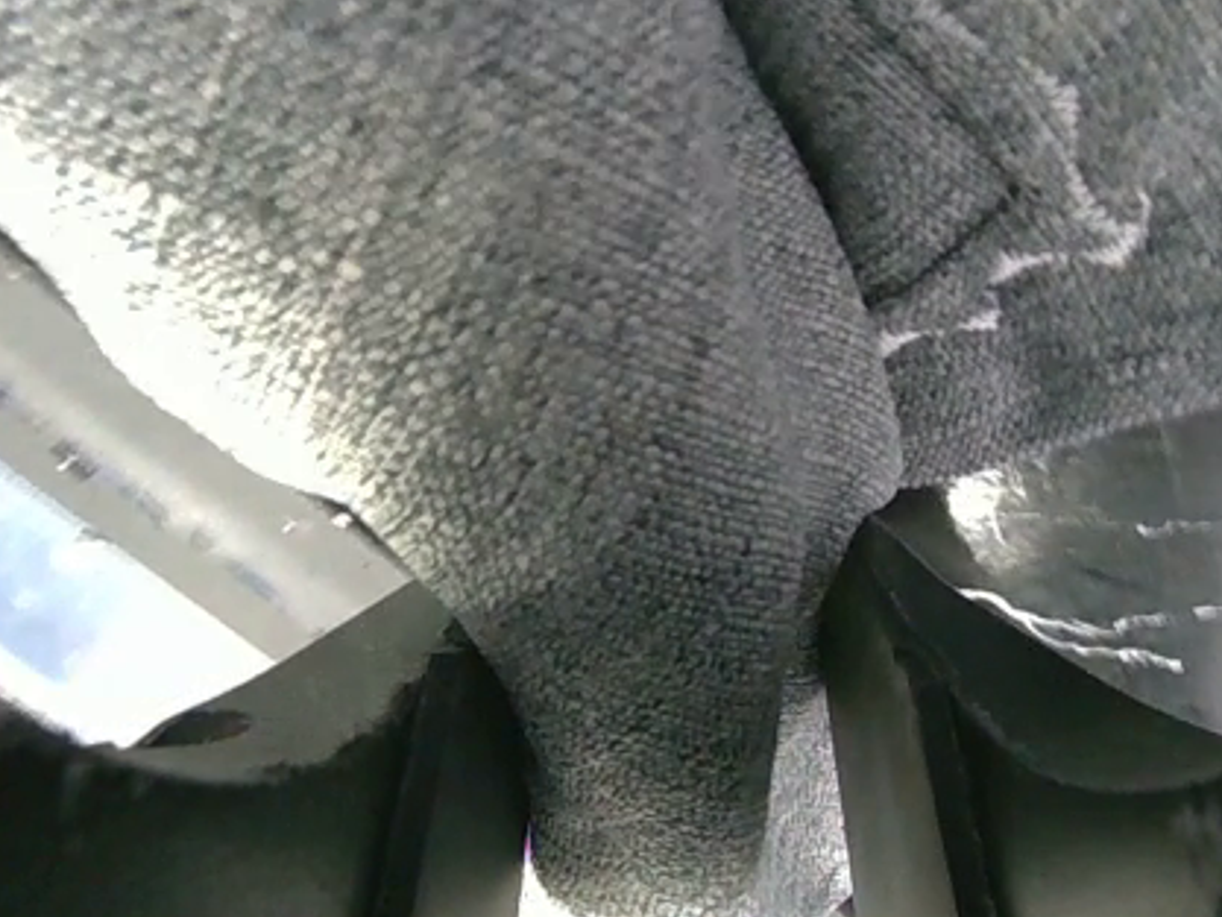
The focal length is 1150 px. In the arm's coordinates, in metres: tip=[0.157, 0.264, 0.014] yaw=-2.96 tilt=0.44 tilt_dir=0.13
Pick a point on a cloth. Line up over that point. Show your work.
Cloth: pixel (634, 104)
Where the gripper would land: (711, 463)
Error right in the image ≈ 0.007 m, after correcting for the viewing angle (in raw pixels, the point is left of the landing spot)
Error up in the image ≈ 0.079 m
Image right, in the arm's axes = (cos(yaw), sin(yaw)) = (cos(-2.96), sin(-2.96)) = (-0.984, -0.181)
Image up, in the arm's axes = (-sin(yaw), cos(yaw)) = (0.181, -0.984)
Move = error right × image right + error up × image up = 0.007 × (-0.984, -0.181) + 0.079 × (0.181, -0.984) = (0.007, -0.079) m
Target = tip + move = (0.157, 0.264) + (0.007, -0.079) = (0.164, 0.185) m
Distance to move = √(0.007² + (-0.079)²) = 0.079 m
Lined up to begin with (within 0.02 m)? 0.079 ≥ 0.02, so no
